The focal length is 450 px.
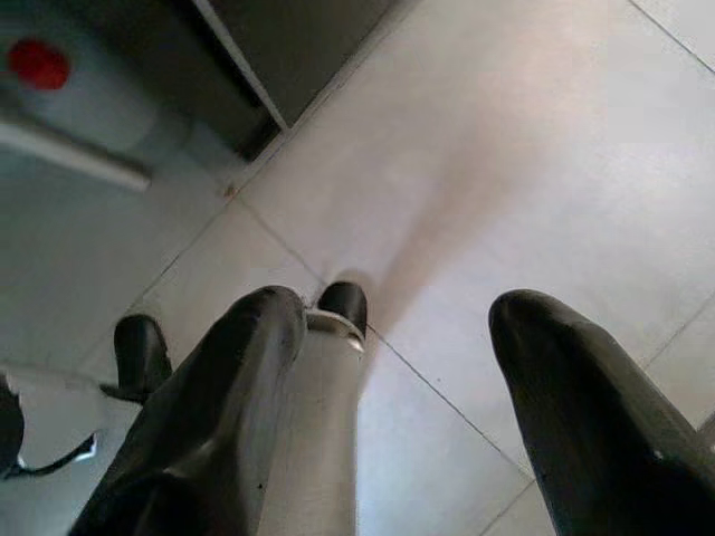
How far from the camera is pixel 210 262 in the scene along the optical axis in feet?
2.101

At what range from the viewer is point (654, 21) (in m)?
0.615

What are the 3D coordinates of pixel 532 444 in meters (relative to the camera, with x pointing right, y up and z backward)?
(0.032, -0.033, -0.083)

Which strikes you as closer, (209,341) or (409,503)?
(209,341)

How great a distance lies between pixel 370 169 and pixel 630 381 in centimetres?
57.9

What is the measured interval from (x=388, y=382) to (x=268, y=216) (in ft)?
0.930

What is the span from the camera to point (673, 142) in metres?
0.608

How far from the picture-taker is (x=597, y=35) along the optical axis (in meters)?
0.614

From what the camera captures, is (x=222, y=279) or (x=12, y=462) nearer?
(x=12, y=462)

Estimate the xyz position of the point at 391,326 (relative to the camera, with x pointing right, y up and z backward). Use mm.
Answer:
(45, -83, -617)

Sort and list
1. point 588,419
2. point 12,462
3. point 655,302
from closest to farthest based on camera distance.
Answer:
point 588,419 < point 12,462 < point 655,302

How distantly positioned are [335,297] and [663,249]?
1.453 ft

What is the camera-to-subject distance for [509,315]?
94 millimetres

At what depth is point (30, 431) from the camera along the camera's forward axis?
0.347 m

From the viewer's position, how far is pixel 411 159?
2.031ft

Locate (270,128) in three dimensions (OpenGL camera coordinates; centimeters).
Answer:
(-11.9, 18.5, -60.9)

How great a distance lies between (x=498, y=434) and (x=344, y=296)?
277mm

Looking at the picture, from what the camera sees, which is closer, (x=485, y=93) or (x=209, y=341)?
(x=209, y=341)

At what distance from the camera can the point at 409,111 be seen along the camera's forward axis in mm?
623

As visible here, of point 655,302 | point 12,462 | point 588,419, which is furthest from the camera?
point 655,302

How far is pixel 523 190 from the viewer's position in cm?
61.1

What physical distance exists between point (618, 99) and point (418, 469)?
57.1 cm

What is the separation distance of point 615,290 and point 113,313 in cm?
69.9
